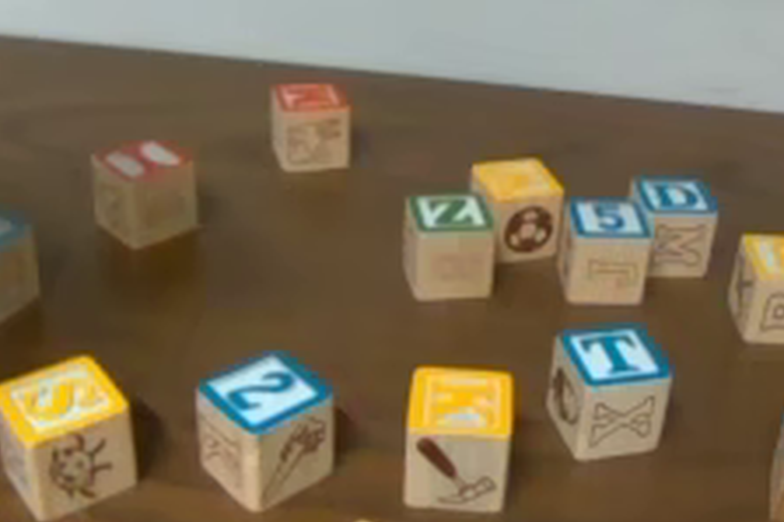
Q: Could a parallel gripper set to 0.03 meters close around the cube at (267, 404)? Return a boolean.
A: false
